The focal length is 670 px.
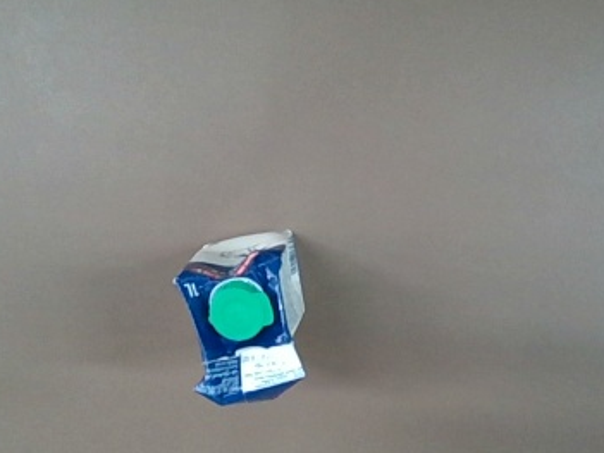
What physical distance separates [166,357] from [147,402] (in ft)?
0.141

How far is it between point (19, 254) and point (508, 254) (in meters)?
0.406

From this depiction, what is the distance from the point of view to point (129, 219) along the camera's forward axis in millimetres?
549

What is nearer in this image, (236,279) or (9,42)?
(236,279)

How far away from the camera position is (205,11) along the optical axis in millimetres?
539

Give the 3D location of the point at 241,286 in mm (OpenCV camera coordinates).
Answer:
(-32, 33, 357)

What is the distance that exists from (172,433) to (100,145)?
0.819 ft

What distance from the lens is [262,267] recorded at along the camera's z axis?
1.225 ft

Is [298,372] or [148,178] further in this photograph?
[148,178]

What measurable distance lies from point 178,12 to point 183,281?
264 mm

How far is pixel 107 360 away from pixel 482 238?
33.0 centimetres

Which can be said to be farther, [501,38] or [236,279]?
[501,38]

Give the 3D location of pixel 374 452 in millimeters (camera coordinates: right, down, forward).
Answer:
(62, 193, 560)

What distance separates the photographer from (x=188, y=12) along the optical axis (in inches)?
21.21

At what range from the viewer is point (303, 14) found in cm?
53.8

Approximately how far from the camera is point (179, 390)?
1.831ft

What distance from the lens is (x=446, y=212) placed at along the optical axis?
548 millimetres

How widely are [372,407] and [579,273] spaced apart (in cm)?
20.4

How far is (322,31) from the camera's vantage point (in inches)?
21.23

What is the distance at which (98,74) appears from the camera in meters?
0.542

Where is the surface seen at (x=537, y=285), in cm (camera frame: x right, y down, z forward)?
(19.4, 4.9, 55.1)
